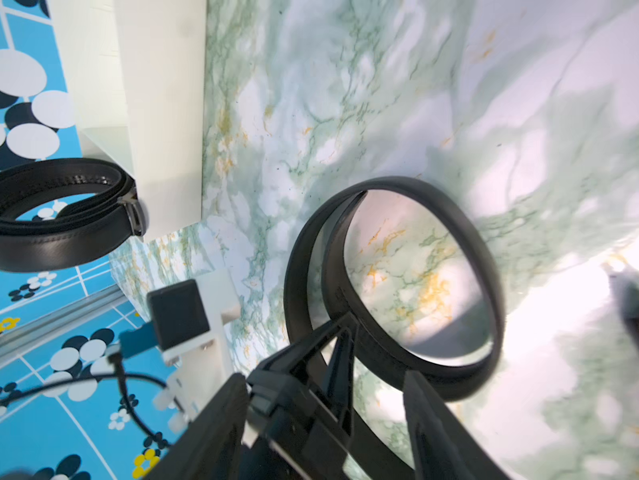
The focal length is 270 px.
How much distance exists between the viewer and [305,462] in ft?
0.206

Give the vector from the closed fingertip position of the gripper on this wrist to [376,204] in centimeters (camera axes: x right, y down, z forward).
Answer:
(4.1, -7.3, 9.7)

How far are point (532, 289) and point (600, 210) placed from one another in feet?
0.164

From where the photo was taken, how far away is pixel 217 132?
10.40 inches

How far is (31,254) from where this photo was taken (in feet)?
0.693

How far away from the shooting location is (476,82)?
0.139m

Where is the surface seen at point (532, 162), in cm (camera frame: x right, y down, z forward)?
(10.9, -3.7, 13.7)

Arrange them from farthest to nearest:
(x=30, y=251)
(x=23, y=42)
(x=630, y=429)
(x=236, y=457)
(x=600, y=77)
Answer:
(x=23, y=42), (x=30, y=251), (x=630, y=429), (x=600, y=77), (x=236, y=457)

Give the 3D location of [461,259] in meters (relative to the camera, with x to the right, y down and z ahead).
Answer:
(0.092, 0.011, 0.173)

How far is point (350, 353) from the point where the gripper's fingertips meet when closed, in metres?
0.120

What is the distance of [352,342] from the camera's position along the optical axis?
214 mm

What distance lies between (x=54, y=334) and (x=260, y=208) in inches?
29.78

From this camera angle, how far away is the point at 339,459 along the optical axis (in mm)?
131

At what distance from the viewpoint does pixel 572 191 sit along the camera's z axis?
0.434ft

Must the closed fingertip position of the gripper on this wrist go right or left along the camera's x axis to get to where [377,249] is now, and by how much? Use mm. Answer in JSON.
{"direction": "right", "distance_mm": 44}

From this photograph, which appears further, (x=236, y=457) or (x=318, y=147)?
(x=318, y=147)

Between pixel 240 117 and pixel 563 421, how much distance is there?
316 millimetres

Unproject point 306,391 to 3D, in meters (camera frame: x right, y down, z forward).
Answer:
(-0.007, 0.073, 0.141)

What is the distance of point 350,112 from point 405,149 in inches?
1.77

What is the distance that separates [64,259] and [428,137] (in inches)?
11.64

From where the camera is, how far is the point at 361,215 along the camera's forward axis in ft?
0.669

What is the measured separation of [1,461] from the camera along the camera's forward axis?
21.31 inches

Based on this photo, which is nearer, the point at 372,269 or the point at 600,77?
the point at 600,77

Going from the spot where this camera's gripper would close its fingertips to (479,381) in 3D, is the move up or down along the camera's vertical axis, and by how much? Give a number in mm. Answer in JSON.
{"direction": "down", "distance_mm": 37}

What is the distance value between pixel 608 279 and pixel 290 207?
0.679 ft

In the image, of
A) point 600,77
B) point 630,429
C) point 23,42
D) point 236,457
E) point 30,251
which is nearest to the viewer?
point 236,457
